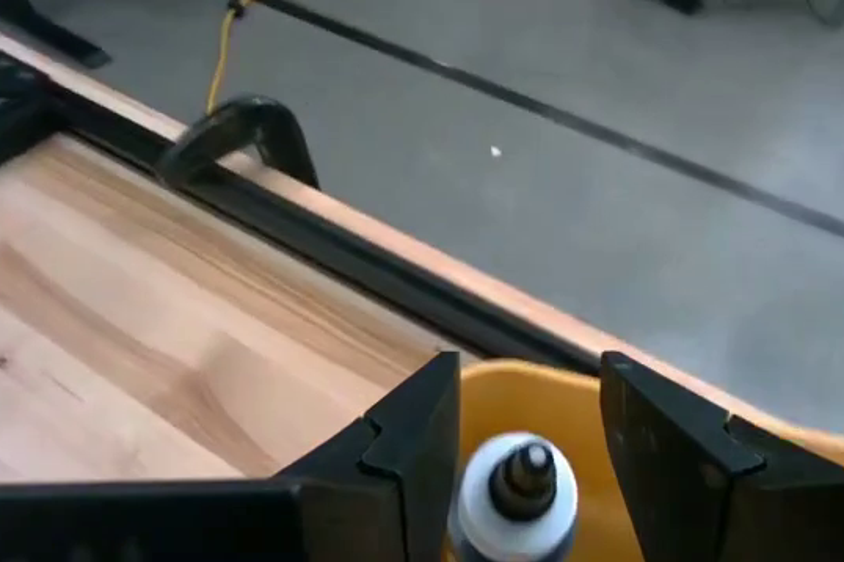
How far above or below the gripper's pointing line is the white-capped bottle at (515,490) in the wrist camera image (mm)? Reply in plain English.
20 millimetres down in the tool frame.

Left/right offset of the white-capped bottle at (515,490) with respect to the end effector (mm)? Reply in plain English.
From here, 5 millimetres to the left.

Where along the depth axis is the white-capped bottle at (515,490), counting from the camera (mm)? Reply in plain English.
Estimated at 103 millimetres.

